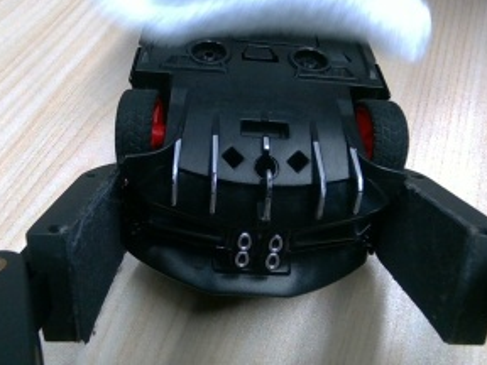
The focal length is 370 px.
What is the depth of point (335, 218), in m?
0.08
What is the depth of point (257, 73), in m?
0.09
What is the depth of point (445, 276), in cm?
6.8
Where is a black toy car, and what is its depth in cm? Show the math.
Location: (262, 127)
Opposite edges: (120, 166), (403, 166)
Apparent size = 403 - 120 = 283 px
Physical size ≈ 6.2 cm
Depth = focal length × physical size / apparent size = 370 × 6.2 / 283 = 8.1 cm
